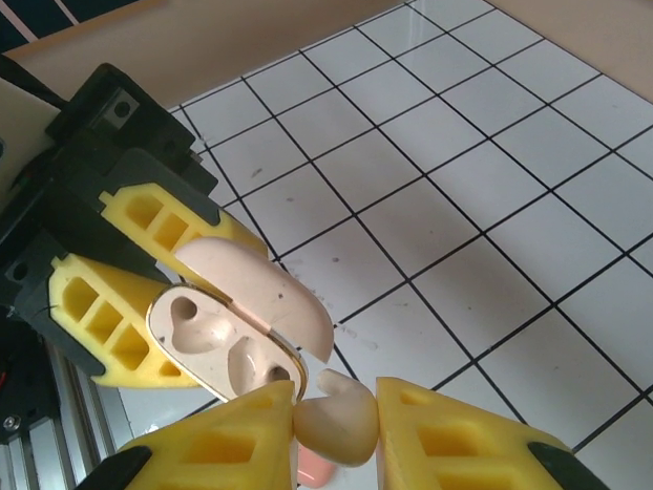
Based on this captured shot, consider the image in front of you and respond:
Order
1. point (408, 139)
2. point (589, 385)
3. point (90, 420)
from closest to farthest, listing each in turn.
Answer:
point (589, 385), point (90, 420), point (408, 139)

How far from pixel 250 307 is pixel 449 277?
349 millimetres

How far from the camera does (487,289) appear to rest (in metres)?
0.414

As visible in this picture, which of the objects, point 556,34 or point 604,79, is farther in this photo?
point 556,34

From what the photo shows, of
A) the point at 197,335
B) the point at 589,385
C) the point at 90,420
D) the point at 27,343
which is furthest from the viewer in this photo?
the point at 27,343

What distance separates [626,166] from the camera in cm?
47.4

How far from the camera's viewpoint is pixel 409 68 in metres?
0.596

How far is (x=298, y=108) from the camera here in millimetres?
573

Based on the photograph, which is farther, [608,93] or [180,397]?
[608,93]

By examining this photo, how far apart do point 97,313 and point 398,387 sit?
0.333ft

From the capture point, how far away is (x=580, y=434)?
0.341 metres

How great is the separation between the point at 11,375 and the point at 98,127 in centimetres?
37.7

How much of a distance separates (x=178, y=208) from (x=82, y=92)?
5.9cm

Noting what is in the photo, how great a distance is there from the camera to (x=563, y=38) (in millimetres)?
581

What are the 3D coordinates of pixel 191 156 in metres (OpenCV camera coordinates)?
(-0.061, -0.040, 0.187)

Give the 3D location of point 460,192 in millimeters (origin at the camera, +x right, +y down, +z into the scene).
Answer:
(154, -60, 477)

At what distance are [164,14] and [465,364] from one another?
0.591 m

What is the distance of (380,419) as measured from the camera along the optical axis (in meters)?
0.077

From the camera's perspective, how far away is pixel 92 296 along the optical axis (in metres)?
0.138

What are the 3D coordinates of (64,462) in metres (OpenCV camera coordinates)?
(-0.235, 0.195, 0.367)

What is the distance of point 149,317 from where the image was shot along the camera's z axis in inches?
4.91

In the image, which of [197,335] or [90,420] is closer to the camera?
[197,335]

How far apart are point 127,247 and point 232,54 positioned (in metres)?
0.598
